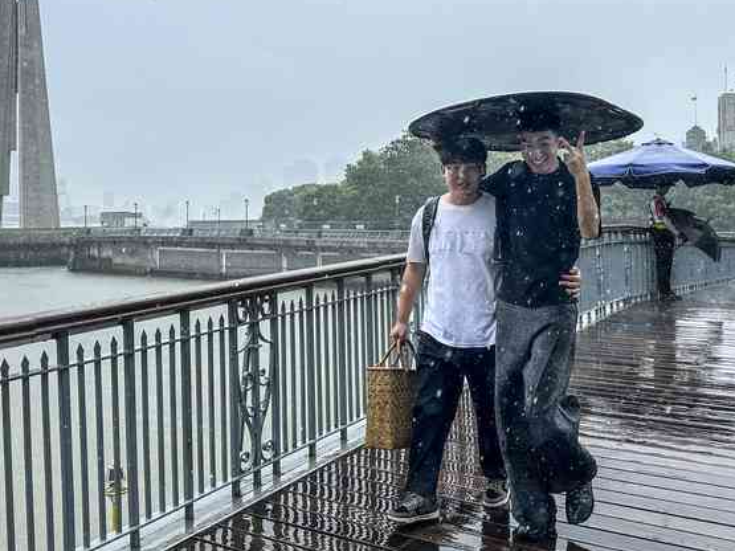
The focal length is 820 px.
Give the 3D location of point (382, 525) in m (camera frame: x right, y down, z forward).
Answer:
(0.06, 1.09, 3.63)

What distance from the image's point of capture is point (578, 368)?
709 centimetres

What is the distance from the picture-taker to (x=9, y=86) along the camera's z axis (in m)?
77.6

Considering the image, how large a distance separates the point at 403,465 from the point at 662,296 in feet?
30.4

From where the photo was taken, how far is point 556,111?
319cm

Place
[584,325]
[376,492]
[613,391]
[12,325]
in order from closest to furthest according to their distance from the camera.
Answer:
1. [12,325]
2. [376,492]
3. [613,391]
4. [584,325]

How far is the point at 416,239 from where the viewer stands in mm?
3632

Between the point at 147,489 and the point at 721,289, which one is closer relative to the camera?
the point at 147,489

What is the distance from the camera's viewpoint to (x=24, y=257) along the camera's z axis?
3091 inches

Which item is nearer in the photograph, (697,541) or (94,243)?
(697,541)

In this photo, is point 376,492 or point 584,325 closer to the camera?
point 376,492

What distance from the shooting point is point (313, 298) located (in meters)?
4.72

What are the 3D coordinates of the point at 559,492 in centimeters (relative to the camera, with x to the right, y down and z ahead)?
(77, 87, 335)

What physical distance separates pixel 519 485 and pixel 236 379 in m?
1.47

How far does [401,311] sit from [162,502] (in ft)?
4.52

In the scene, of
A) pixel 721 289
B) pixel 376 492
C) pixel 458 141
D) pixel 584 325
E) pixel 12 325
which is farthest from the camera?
pixel 721 289

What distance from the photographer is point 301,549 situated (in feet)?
11.2

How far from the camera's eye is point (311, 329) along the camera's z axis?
4.67 metres

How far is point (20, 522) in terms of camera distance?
60.4ft

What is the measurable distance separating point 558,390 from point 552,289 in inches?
15.5

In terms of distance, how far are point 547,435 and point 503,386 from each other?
0.82ft

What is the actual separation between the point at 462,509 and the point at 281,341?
1.30 meters

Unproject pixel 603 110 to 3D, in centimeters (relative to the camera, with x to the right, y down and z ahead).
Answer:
(94, -66, 326)
